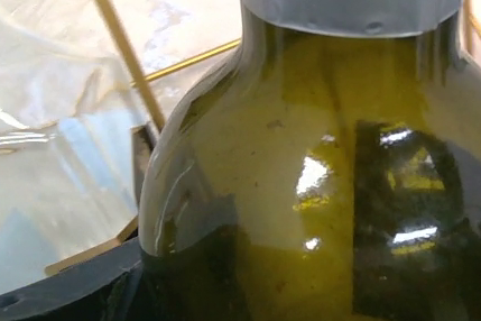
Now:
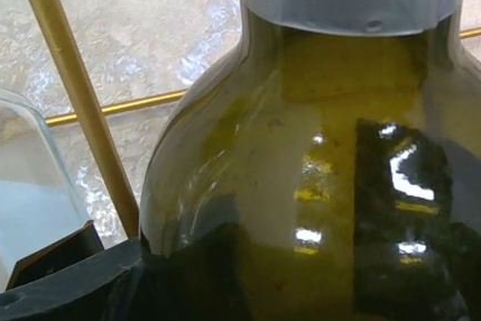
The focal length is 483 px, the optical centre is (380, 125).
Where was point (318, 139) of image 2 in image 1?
moved
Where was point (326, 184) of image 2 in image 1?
moved
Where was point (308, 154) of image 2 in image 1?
moved
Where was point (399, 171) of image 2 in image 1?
moved
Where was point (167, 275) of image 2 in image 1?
on the gripper
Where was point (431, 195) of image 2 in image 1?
moved
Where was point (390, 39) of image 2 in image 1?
moved
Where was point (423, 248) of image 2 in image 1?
moved
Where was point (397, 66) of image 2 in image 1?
moved
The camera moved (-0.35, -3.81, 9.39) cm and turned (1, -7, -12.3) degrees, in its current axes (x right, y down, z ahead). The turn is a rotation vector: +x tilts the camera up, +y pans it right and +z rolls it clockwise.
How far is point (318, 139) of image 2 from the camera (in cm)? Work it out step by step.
In image 1: it moved, so can't triangulate
Depth ~ 7.3 cm
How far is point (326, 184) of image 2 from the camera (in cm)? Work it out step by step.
In image 1: it moved, so can't triangulate
Depth ~ 7.2 cm
